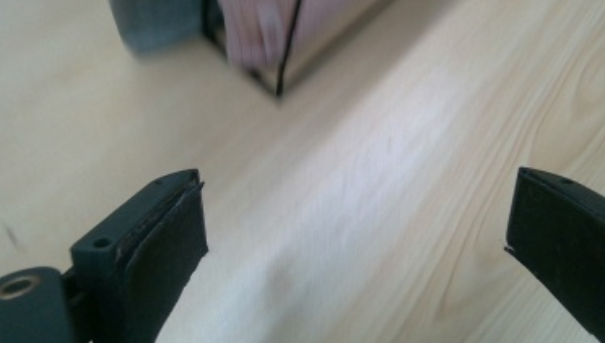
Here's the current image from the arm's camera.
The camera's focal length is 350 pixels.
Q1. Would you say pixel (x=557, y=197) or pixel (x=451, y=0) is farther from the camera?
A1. pixel (x=451, y=0)

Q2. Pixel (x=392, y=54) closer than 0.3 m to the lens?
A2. yes

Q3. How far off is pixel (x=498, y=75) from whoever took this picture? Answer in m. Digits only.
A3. 0.187

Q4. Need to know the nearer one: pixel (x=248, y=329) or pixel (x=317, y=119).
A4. pixel (x=248, y=329)

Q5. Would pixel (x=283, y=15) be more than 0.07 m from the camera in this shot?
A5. yes

